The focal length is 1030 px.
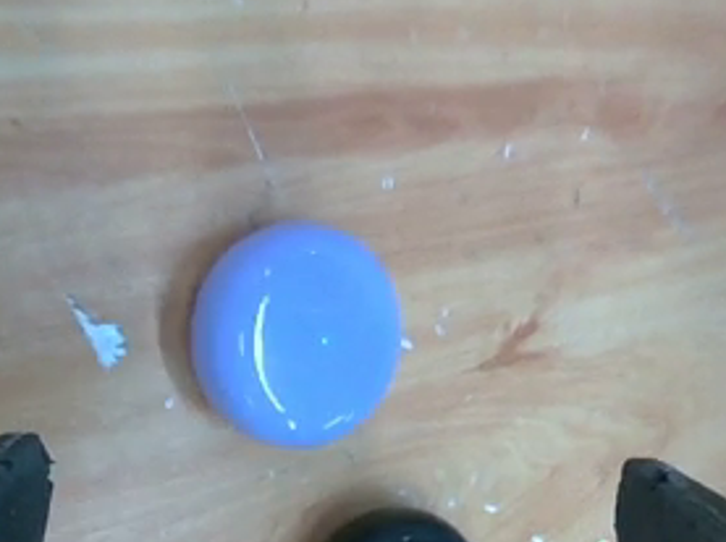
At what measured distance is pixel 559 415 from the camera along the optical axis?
288mm

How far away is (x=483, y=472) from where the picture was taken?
27.4 cm

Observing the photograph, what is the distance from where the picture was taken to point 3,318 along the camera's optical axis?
0.662ft

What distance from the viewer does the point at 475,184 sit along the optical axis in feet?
0.883

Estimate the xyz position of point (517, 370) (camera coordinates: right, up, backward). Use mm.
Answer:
(42, -27, -279)

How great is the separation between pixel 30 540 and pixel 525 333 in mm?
166

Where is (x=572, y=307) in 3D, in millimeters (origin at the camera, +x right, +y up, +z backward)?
(59, -11, -291)

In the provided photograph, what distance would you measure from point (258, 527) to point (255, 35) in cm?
11.2

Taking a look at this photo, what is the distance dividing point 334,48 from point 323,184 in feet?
0.104

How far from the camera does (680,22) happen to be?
0.312m

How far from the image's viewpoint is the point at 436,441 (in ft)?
0.865

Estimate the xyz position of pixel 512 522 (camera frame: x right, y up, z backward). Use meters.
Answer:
(0.041, -0.070, -0.280)

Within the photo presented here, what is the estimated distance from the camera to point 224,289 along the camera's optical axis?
0.212 metres

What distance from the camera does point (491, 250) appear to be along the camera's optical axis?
0.273 m

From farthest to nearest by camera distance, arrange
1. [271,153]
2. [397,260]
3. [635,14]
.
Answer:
[635,14]
[397,260]
[271,153]

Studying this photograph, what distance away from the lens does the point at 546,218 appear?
0.930 ft

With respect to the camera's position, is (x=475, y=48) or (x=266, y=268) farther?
(x=475, y=48)

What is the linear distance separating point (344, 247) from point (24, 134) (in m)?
0.070

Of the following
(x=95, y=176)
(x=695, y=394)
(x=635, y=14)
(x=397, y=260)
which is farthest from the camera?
(x=695, y=394)

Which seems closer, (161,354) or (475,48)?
(161,354)

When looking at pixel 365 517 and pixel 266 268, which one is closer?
pixel 266 268

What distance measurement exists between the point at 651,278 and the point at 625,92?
0.055 metres

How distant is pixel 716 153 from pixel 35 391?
221 millimetres
